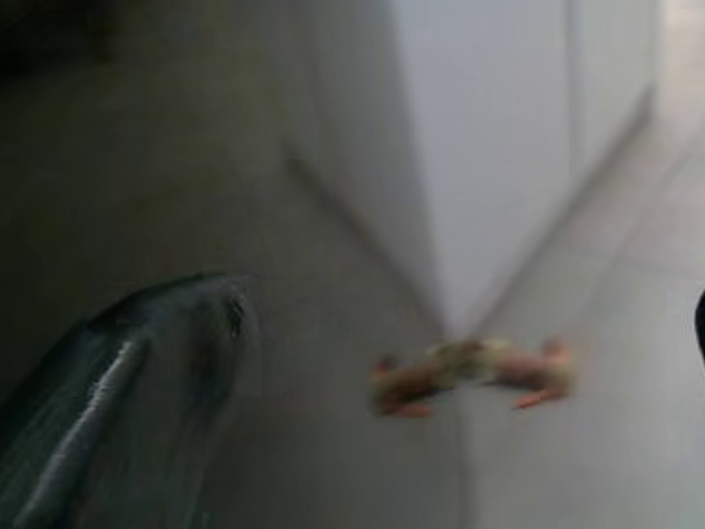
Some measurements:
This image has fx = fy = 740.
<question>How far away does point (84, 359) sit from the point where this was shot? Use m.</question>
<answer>0.074</answer>
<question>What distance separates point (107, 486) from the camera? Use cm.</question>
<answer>6.7</answer>
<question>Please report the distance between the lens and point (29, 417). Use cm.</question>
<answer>6.8</answer>
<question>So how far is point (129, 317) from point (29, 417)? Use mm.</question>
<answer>16</answer>
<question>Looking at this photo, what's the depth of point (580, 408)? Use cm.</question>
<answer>95.4</answer>
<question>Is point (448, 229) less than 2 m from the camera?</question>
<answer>yes</answer>
